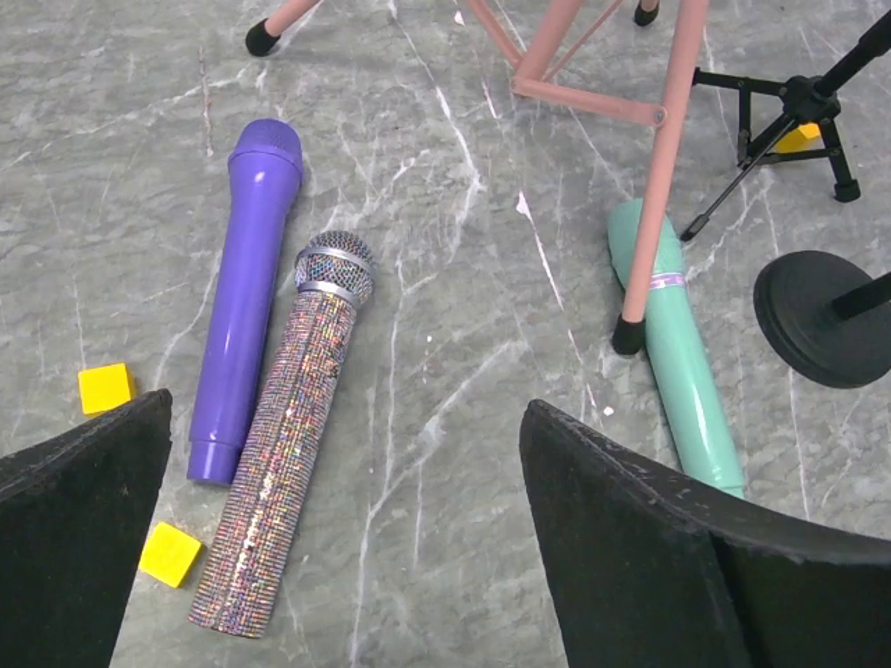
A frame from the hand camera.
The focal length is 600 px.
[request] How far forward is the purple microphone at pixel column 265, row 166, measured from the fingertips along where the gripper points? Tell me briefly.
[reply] 0.239 metres more.
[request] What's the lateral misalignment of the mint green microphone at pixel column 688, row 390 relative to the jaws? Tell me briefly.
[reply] My estimate is 0.207 metres right.
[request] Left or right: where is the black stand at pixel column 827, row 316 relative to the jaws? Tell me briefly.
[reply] Hmm, right.
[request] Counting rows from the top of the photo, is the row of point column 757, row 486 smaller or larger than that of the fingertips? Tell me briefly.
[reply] The row number is larger for point column 757, row 486.
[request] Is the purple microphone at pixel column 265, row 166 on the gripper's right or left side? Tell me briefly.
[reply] Confirmed: left.
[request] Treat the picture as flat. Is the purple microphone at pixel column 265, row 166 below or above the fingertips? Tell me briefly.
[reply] The purple microphone at pixel column 265, row 166 appears above the fingertips in the picture.
